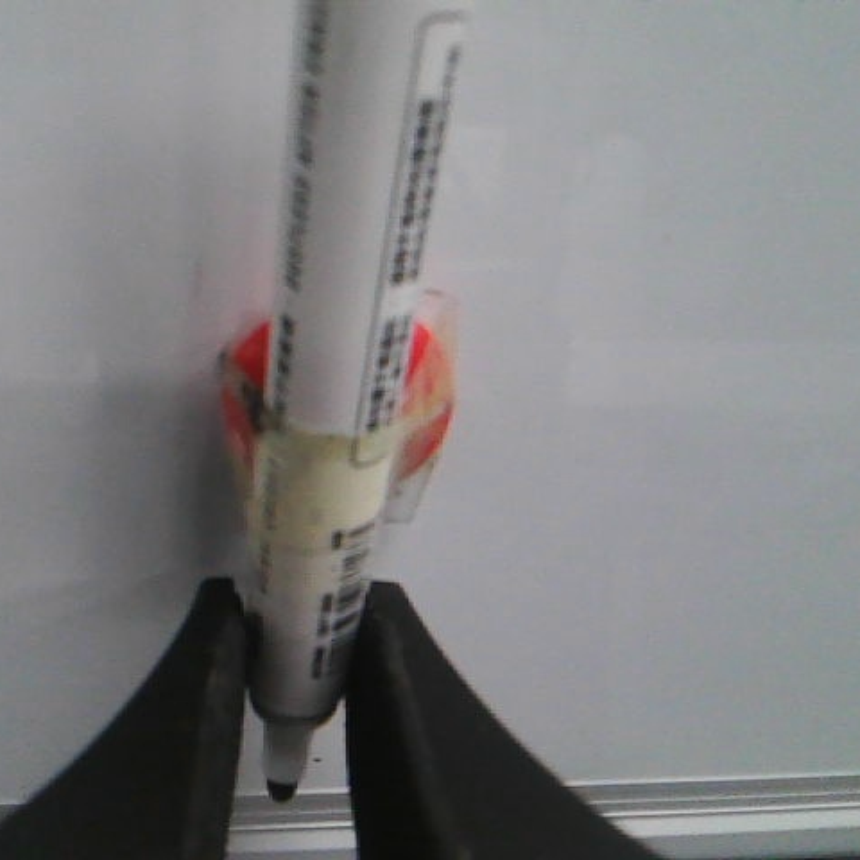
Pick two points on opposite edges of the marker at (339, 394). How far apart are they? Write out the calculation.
True size ~ 1.4 cm
Endpoints: (267, 384), (400, 404)
Size in the image = sqrt((400 - 267)**2 + (404 - 384)**2) = 134 px
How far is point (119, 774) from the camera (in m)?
0.071
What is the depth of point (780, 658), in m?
0.158
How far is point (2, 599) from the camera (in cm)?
13.6
